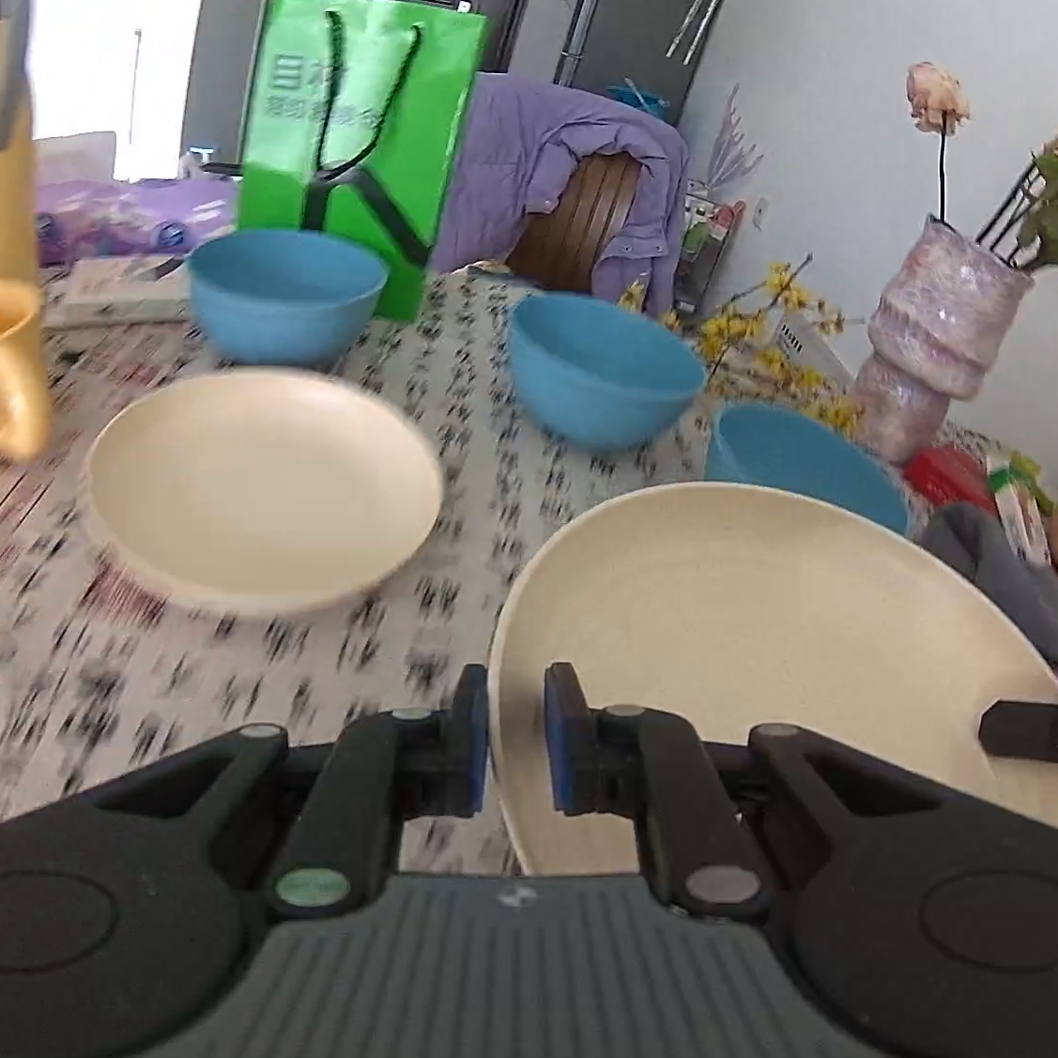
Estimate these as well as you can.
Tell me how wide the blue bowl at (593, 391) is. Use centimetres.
Approx. 13 centimeters.
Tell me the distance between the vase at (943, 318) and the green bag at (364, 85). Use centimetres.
Approx. 53 centimeters.
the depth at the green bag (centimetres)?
Approx. 45 centimeters.
